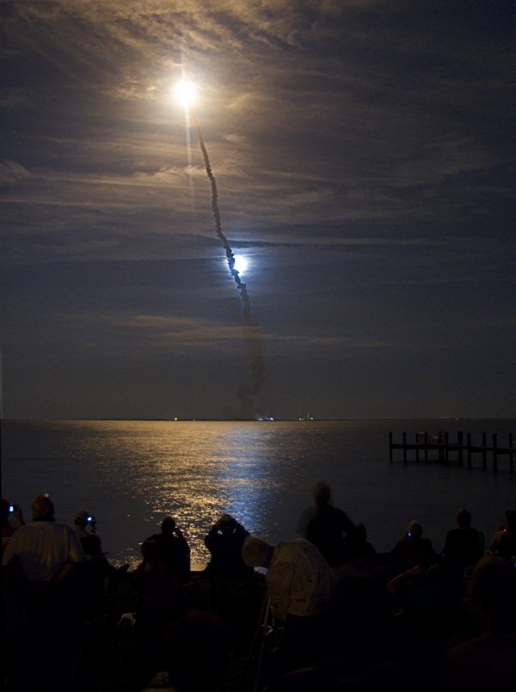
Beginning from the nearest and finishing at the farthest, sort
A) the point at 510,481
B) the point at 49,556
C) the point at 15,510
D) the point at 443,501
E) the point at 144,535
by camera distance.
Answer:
the point at 49,556
the point at 15,510
the point at 144,535
the point at 443,501
the point at 510,481

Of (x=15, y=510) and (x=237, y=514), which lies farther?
(x=237, y=514)

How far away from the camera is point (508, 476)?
249 feet

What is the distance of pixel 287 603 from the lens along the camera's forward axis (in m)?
4.76

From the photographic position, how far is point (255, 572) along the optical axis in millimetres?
10828

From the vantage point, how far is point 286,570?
4.71m

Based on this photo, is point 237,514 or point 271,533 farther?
point 237,514

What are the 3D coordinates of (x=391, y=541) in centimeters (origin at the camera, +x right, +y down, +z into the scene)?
(644, 945, 3369)

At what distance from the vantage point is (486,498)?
55.9 metres

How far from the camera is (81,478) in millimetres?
76062

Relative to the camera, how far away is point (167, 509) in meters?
48.7

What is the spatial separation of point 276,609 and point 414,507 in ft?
157

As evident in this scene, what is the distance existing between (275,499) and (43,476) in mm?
35075

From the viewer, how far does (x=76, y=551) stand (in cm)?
588

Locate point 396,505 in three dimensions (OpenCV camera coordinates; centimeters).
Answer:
(1024, 1180, 5184)

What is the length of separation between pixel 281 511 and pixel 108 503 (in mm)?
14140

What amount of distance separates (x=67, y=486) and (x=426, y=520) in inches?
1491

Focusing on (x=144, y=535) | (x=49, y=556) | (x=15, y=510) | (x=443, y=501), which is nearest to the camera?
(x=49, y=556)

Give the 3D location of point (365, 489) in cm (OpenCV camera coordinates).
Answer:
(974, 1307, 6359)

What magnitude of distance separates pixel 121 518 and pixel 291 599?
40964 millimetres

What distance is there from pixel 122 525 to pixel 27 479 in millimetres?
39307

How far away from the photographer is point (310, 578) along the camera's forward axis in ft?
15.4

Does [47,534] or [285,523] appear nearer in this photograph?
[47,534]
